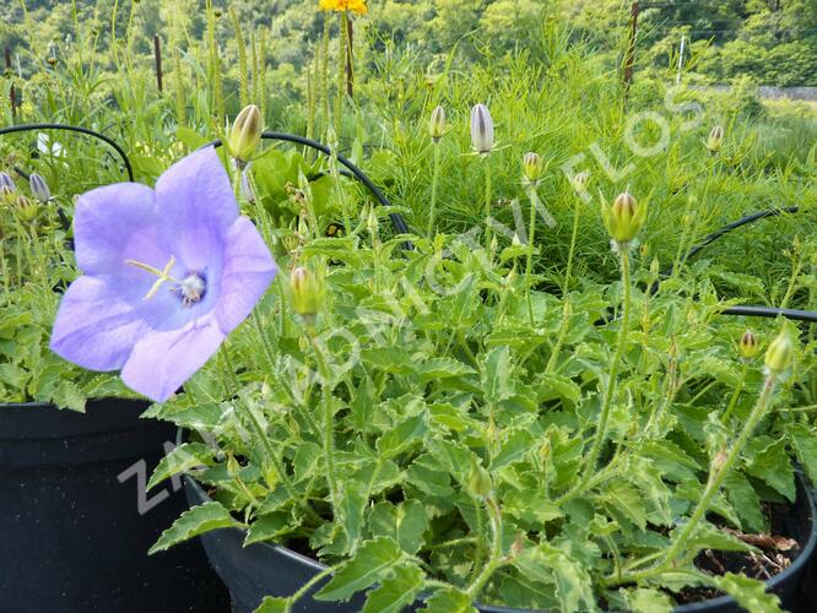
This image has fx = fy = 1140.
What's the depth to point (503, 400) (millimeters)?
334
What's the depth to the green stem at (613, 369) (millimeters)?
268
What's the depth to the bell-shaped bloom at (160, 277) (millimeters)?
287
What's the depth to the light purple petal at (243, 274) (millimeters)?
248
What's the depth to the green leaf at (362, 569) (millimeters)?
276
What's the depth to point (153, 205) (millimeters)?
281
